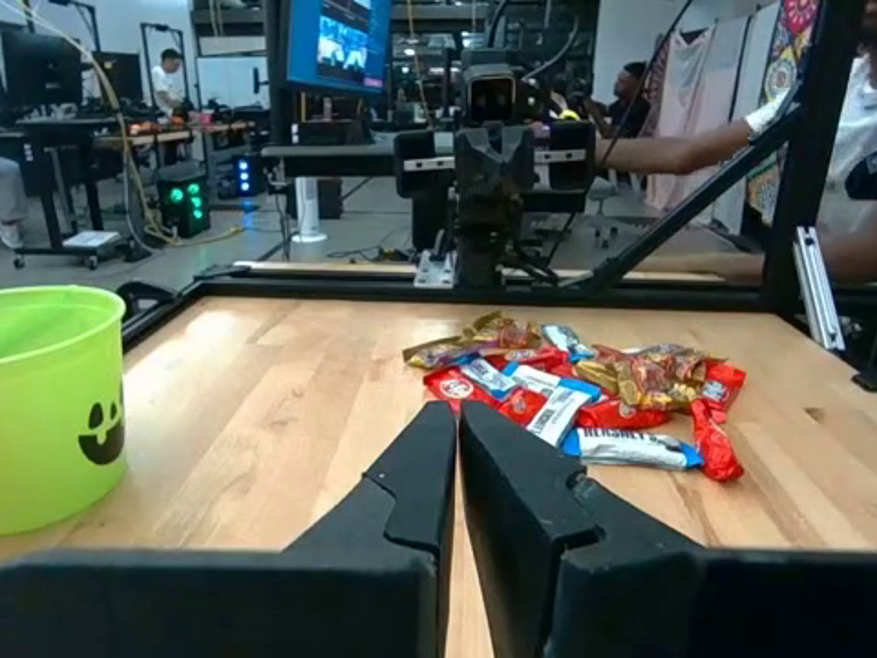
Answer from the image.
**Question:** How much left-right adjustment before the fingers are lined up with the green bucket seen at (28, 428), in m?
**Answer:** left 0.219

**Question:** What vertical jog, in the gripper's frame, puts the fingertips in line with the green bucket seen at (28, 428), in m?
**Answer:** down 0.106

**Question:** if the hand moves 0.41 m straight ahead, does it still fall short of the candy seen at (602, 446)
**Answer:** no

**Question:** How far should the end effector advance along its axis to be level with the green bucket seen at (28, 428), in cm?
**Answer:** 19.3

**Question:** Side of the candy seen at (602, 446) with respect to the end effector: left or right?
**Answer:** right

